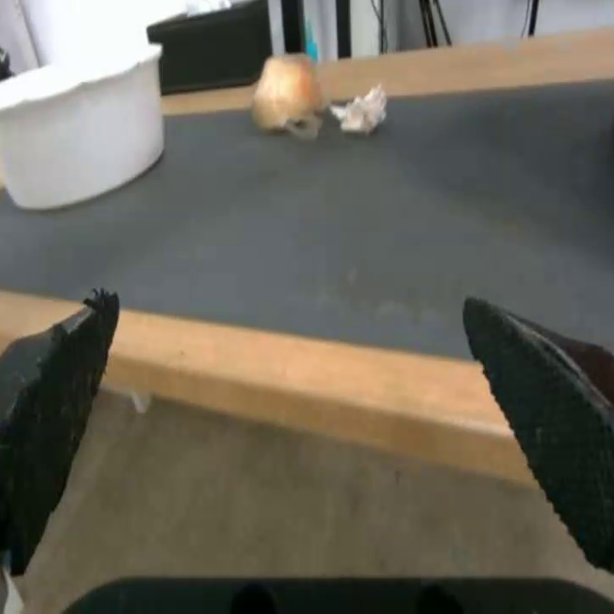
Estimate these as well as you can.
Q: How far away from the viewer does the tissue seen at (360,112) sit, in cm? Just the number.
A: 44.3
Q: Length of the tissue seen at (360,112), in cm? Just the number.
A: 5.2
